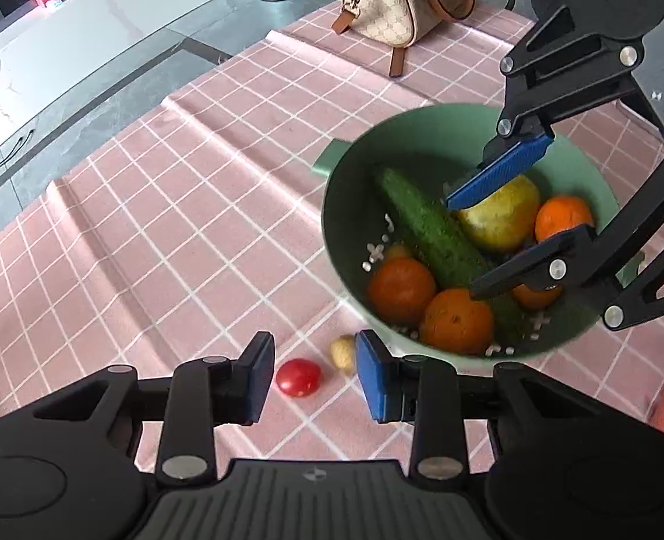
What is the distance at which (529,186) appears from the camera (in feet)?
0.919

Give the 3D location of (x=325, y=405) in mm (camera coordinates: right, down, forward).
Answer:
(-4, 89, 278)

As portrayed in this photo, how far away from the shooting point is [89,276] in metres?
0.351

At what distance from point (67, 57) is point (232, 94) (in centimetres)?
122.6

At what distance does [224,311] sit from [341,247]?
111 mm

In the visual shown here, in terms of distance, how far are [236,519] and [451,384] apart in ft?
0.212

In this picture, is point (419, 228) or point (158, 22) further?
point (158, 22)

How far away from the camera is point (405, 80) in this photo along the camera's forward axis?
0.434m

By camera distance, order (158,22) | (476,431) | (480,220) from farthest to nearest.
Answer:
1. (158,22)
2. (480,220)
3. (476,431)

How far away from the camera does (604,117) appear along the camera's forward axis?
0.380m

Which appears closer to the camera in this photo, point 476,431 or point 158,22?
point 476,431

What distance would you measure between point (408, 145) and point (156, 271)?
228 mm

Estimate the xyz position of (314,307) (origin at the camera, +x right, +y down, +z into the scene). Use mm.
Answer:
(-13, 27, 314)

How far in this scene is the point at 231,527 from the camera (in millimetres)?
46

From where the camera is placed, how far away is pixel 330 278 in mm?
325

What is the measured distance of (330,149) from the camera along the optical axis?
0.282 metres

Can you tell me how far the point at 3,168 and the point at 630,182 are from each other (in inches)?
62.75

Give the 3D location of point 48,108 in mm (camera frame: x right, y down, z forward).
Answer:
(-1016, -563, 1238)

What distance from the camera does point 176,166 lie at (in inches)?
16.02

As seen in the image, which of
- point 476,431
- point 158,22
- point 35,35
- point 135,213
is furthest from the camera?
point 158,22

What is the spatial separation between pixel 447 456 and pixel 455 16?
520 mm

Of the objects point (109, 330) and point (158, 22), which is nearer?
point (109, 330)

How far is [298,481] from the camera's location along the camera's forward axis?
2.24 inches
